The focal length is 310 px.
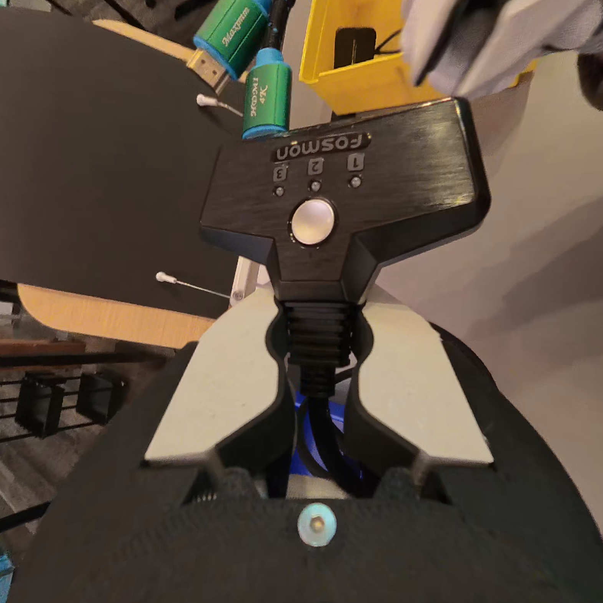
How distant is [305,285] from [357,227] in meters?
0.024

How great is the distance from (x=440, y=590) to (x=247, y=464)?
42 mm

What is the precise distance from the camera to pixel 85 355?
1677 millimetres

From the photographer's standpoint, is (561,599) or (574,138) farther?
(574,138)

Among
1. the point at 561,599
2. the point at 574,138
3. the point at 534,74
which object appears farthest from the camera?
the point at 534,74

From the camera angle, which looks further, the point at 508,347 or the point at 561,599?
the point at 508,347

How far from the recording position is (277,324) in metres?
0.103

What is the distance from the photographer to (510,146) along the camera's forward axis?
389 millimetres

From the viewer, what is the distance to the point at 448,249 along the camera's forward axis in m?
0.414

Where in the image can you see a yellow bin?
[366, 60]

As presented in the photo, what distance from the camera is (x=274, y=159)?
10.8 centimetres

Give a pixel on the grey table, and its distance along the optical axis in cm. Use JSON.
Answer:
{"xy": [549, 260], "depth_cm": 35.1}

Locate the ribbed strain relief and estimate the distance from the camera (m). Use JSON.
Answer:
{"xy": [317, 333], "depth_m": 0.108}

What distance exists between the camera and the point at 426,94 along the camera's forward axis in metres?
0.446

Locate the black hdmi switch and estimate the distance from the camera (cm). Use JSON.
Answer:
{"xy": [343, 188], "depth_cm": 9.6}

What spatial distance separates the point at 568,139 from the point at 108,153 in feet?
1.750

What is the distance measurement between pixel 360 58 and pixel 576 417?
1.847 ft

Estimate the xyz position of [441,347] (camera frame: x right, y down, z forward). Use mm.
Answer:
(41, 13, 87)

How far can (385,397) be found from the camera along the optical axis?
7.3 cm

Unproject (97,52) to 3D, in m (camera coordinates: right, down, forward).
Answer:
(-0.218, -0.268, 0.358)

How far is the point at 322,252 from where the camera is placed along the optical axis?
9.7 cm
